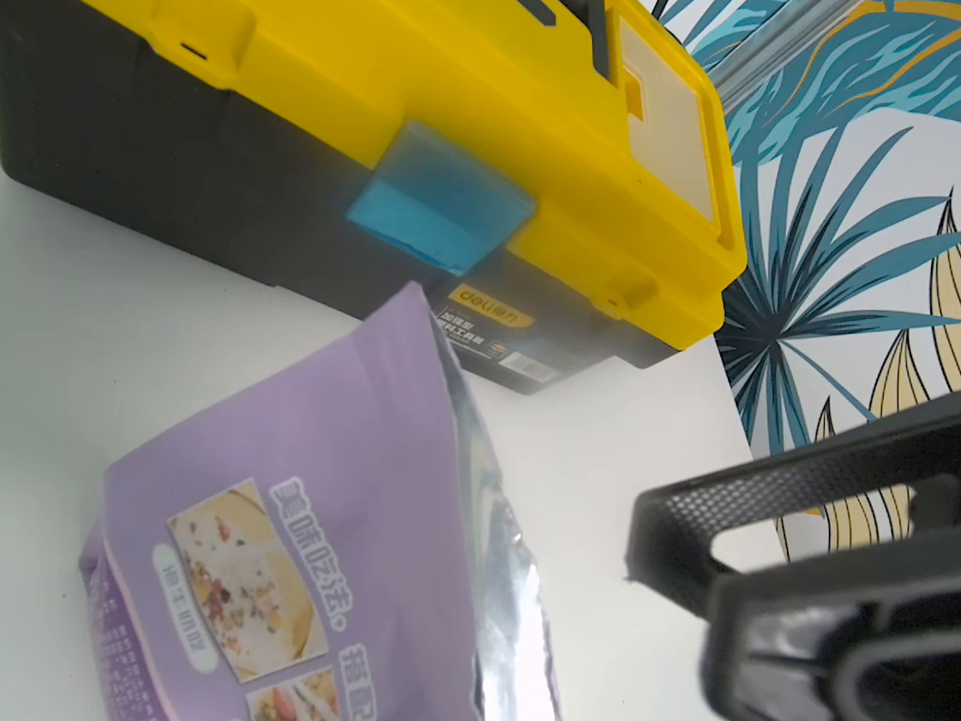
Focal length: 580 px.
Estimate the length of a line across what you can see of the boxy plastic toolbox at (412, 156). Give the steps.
Physical span ≈ 36.8 cm
Endpoints: (0, 156), (729, 156)
Apparent span = 729 - 0 = 729 px
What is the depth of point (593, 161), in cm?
24.5
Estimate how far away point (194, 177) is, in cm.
25.2
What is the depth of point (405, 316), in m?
0.114
